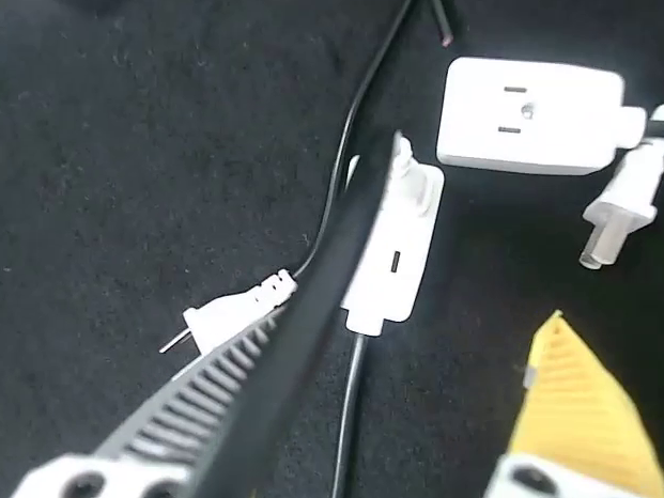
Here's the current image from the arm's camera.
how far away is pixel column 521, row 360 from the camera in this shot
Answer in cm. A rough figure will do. 17 centimeters
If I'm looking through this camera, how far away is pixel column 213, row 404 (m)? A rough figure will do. 0.09 meters
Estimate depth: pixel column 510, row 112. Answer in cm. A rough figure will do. 14 centimeters
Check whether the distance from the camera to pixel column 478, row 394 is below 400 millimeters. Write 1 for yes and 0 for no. 1
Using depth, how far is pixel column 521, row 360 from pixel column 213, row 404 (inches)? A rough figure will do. 4 inches
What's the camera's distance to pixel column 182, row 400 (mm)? 92 millimeters
